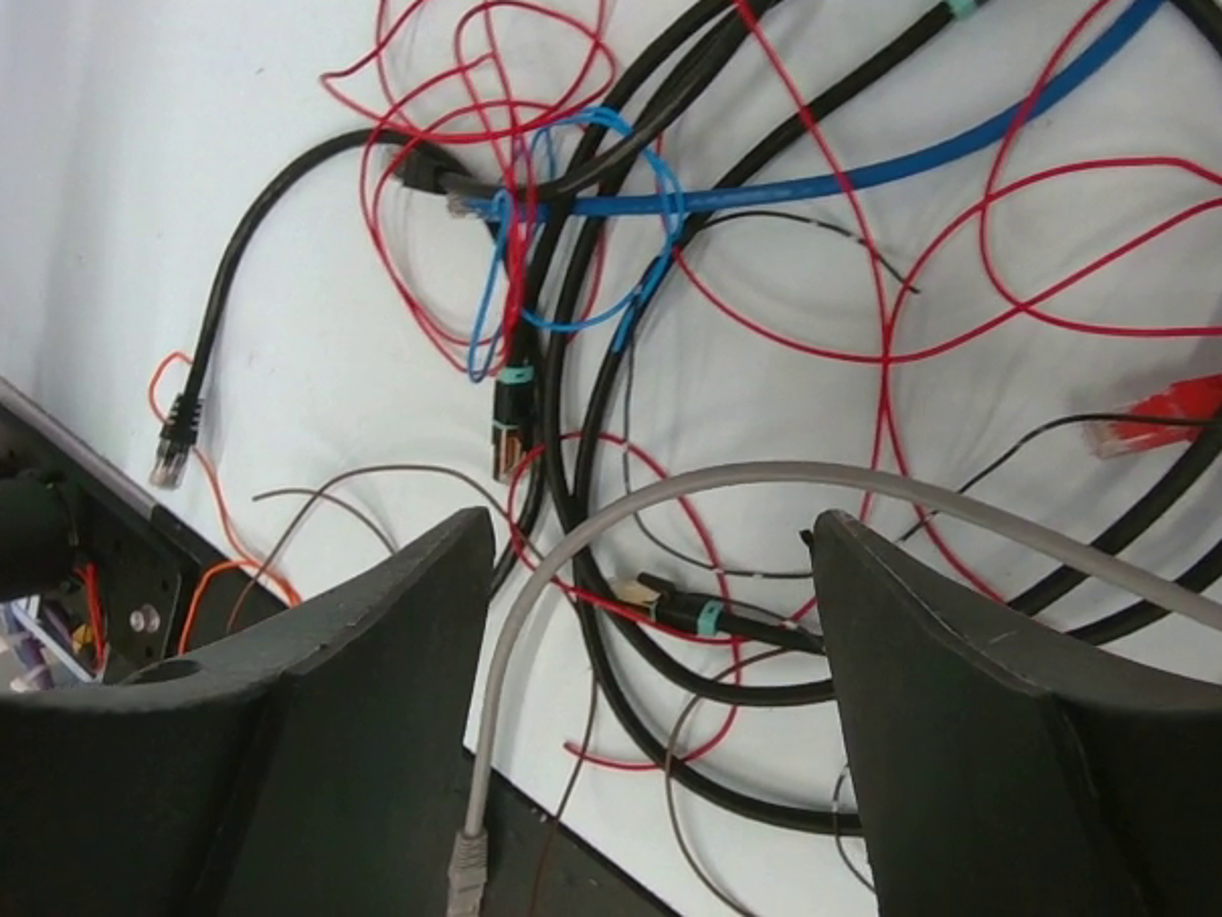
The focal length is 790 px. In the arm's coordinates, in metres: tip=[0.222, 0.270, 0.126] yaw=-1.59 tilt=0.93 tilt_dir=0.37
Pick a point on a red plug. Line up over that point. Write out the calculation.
Red plug: pixel (1194, 399)
Spot straight below the gripper: (782, 483)
Gap right in the picture ≈ 0.099 m
Gap up in the picture ≈ 0.023 m
Picture right, in the arm's axes = (cos(yaw), sin(yaw)) = (cos(-1.59), sin(-1.59)) = (-0.019, -1.000)
Picture up, in the arm's axes = (-sin(yaw), cos(yaw)) = (1.000, -0.019)
Move = gap right × picture right + gap up × picture up = 0.099 × (-0.019, -1.000) + 0.023 × (1.000, -0.019) = (0.021, -0.099) m
Target = tip + move = (0.222, 0.270) + (0.021, -0.099) = (0.243, 0.171) m
Length of the move = √(0.021² + (-0.099)²) = 0.101 m
Already lined up (within 0.02 m)? 0.101 ≥ 0.02, so no
